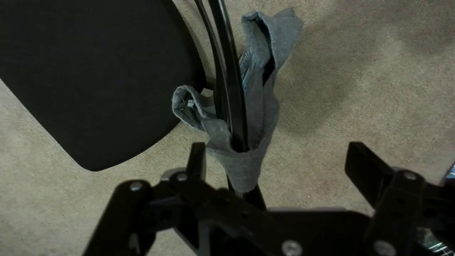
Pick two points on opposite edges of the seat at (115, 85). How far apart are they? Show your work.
Real span ≈ 46.0 cm
Edge pixels: (6, 85), (209, 85)
Apparent span = 209 - 6 = 203 px
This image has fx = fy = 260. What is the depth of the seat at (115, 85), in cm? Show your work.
Depth = focal length * real span / apparent span = 260 * 46.0 / 203 = 58.9 cm
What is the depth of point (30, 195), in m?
1.392
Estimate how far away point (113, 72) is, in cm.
57.0
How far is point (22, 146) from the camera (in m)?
1.277
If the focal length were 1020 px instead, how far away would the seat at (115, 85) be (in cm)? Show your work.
Depth = focal length * real span / apparent span = 1020 * 46.0 / 203 = 231.1 cm
